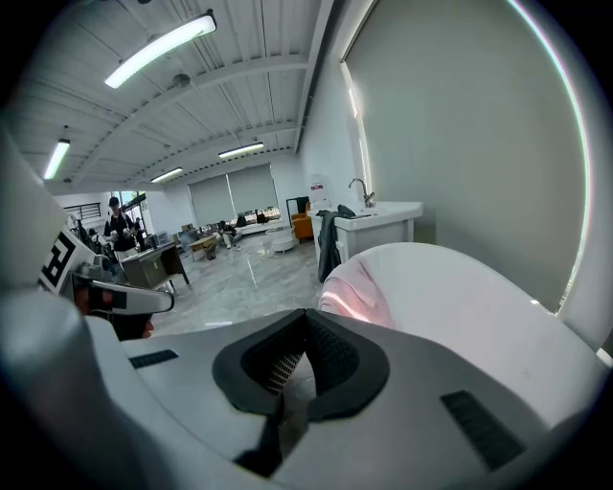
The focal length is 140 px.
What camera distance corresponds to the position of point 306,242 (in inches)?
123.95

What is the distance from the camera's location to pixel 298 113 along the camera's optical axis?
2502mm

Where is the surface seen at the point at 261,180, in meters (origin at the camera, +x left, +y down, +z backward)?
(1.487, -1.965, -4.369)

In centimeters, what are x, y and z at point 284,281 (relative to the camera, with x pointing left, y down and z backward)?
(27.2, 50.2, -173.5)

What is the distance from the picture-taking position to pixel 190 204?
161.81 inches

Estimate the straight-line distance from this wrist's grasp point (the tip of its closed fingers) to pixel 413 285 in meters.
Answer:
0.601

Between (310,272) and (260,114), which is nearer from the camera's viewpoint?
(310,272)

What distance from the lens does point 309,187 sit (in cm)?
232.6

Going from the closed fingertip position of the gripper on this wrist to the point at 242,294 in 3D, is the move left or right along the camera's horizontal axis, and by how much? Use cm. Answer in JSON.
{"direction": "left", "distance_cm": 75.5}

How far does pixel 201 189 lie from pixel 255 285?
4409 millimetres

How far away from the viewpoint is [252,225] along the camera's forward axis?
4792mm

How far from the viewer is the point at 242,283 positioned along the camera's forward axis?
182.1 cm

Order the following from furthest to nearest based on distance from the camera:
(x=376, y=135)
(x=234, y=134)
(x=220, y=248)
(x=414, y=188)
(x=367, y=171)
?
1. (x=220, y=248)
2. (x=234, y=134)
3. (x=367, y=171)
4. (x=376, y=135)
5. (x=414, y=188)

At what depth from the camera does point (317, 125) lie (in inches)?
83.10

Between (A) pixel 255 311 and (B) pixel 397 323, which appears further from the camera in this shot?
(A) pixel 255 311

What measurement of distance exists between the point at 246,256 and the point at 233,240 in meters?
1.746

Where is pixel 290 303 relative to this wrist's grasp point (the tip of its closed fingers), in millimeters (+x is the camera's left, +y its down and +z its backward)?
(149, 546, -1208)

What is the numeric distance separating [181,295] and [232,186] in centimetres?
372.8

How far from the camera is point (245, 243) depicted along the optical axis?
403.7cm

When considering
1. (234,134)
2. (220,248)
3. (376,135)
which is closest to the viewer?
(376,135)

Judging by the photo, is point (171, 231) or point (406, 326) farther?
point (171, 231)

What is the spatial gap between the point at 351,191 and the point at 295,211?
3357 mm

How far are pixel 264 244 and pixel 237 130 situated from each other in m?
2.851

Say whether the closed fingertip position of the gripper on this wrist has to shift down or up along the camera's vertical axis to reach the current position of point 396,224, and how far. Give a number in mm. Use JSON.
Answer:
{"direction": "up", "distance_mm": 147}

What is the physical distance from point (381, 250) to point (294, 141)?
14.984ft

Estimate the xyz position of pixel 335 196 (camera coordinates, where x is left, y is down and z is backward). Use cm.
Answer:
(-41.9, -65.2, -204.9)

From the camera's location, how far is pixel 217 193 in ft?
13.969
